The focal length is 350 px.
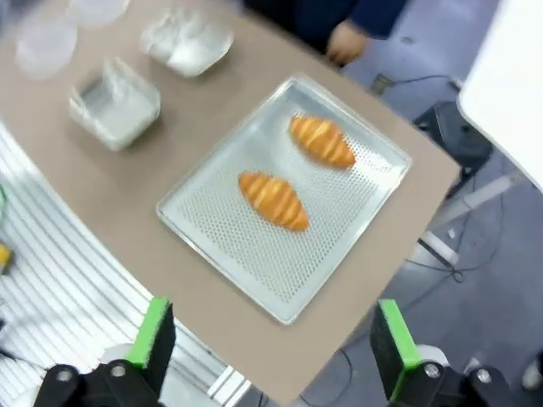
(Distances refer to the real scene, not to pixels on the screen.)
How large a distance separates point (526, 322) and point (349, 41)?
1.737 m

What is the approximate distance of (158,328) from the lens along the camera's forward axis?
0.113 metres

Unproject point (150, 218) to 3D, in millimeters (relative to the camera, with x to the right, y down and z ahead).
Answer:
(-217, 27, 609)

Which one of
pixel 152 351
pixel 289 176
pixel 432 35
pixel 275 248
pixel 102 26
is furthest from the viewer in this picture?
pixel 432 35

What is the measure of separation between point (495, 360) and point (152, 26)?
1.992m

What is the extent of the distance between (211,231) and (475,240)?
1.512m

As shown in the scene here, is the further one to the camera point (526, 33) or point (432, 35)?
point (432, 35)

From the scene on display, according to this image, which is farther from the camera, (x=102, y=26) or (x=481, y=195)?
(x=481, y=195)

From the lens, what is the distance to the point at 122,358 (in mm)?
96

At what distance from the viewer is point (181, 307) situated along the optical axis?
22.43 inches

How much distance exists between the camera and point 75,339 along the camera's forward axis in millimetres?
651

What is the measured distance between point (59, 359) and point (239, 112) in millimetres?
668

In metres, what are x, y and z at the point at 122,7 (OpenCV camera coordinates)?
(-0.380, -0.499, 0.751)

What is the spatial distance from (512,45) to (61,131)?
4.115ft

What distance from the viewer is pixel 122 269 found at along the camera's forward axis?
0.707 metres

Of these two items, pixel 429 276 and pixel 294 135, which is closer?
pixel 294 135

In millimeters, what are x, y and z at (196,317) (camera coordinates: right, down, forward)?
(-127, 192, 567)

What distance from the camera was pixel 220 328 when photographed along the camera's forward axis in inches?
22.30

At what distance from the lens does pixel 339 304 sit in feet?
1.953

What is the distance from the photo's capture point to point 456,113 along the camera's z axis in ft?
4.278

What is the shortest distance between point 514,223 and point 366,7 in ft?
5.163

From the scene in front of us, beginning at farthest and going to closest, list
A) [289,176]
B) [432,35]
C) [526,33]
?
[432,35] → [526,33] → [289,176]

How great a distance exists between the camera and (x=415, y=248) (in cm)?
155.9
